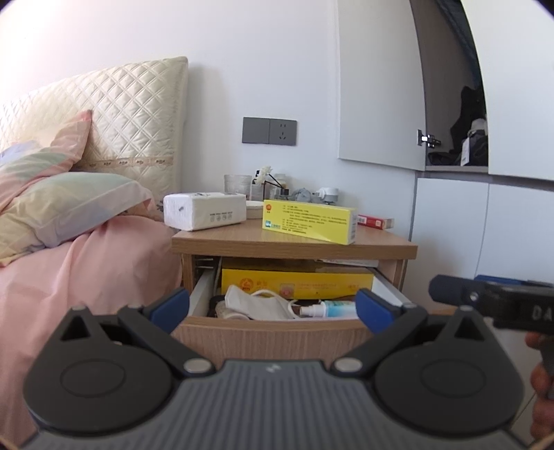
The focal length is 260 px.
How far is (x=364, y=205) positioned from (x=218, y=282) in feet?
2.009

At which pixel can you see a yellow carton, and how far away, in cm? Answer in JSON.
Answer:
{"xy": [310, 221], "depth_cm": 39.7}

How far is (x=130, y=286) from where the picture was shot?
351 mm

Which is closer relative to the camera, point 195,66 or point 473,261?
point 473,261

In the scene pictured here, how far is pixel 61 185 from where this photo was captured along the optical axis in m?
0.325

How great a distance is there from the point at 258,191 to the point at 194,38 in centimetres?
59.8

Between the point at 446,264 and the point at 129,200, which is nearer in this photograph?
the point at 129,200

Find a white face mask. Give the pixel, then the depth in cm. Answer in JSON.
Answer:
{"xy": [256, 304], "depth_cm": 37.4}

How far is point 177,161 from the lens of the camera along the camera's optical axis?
0.681m

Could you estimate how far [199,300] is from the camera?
33.4 centimetres

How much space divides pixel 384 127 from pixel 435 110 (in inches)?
10.45

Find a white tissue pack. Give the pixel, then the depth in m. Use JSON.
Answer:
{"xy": [204, 210], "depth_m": 0.409}

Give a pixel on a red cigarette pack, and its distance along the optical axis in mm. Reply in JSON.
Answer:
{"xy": [375, 221], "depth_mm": 525}

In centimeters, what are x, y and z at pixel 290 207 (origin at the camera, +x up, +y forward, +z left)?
(3.6, 41.6, -2.5)

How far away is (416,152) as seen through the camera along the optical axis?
0.798 metres

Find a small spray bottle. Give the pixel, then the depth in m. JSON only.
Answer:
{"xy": [327, 309], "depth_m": 0.391}

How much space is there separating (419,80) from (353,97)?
31.5 centimetres

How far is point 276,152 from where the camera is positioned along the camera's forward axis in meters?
0.787

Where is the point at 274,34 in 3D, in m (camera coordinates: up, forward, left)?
(0.670, 0.694, 0.004)

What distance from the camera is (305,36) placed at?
0.702 m

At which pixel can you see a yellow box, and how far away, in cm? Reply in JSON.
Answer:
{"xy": [297, 282], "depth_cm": 42.0}

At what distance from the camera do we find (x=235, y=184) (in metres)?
0.673

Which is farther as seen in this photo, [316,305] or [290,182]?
[290,182]
